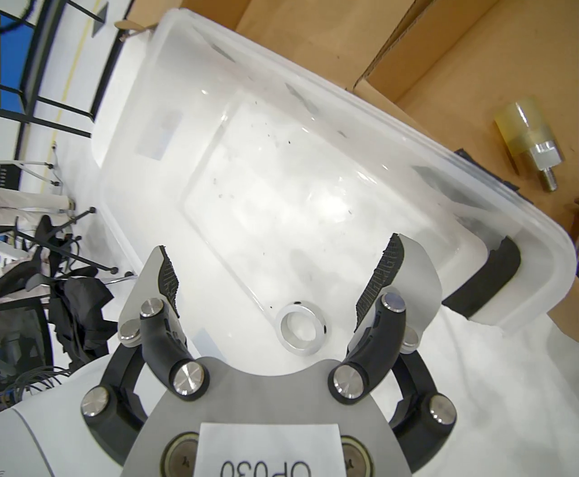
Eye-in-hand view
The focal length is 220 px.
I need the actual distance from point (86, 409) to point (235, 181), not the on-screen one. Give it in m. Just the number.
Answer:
0.228
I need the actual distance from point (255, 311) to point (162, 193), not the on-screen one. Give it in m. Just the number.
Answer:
0.204
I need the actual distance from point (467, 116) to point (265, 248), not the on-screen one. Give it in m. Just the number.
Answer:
0.210
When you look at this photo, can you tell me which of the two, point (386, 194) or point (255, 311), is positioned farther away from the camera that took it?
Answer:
point (255, 311)
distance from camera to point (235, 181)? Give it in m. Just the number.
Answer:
0.260
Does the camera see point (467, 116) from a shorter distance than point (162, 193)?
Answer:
Yep
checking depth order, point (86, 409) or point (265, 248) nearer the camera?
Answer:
point (86, 409)
